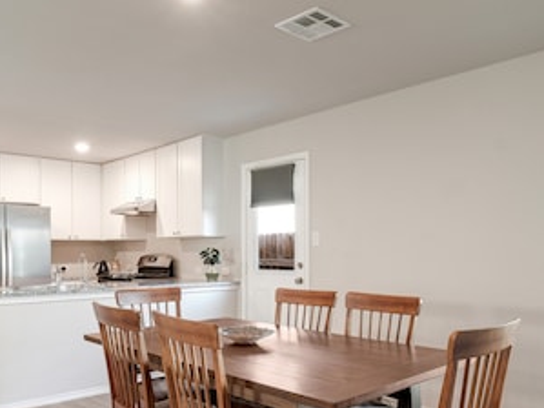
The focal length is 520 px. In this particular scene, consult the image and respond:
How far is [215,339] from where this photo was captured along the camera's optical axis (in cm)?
170

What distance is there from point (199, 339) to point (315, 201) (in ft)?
9.71

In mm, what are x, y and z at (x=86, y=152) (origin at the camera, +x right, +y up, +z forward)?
(-2190, 587, 6107)

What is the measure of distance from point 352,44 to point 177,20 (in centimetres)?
103

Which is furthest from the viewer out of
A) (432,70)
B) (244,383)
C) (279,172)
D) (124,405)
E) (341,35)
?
(279,172)

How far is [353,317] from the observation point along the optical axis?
13.7 feet

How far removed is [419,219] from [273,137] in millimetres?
1770

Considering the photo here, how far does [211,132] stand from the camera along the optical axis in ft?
17.5

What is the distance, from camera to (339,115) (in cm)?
450

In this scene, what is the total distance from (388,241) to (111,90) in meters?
2.36

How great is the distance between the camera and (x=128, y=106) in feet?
14.2

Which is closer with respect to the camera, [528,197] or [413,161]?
[528,197]

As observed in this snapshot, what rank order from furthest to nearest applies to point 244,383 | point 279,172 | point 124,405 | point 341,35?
point 279,172, point 341,35, point 124,405, point 244,383

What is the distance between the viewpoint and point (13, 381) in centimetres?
377

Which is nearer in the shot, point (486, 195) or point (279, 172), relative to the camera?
point (486, 195)

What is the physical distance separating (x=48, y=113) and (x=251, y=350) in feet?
10.3

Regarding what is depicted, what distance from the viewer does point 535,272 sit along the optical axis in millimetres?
3257

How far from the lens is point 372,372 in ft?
6.35

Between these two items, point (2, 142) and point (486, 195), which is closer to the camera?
point (486, 195)

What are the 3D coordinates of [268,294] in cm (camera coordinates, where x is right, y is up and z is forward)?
(-5, -89, 503)

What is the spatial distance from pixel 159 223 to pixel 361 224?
8.43 ft

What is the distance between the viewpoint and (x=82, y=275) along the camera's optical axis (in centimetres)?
687

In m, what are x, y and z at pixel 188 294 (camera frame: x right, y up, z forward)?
(-0.80, -0.87, 4.85)
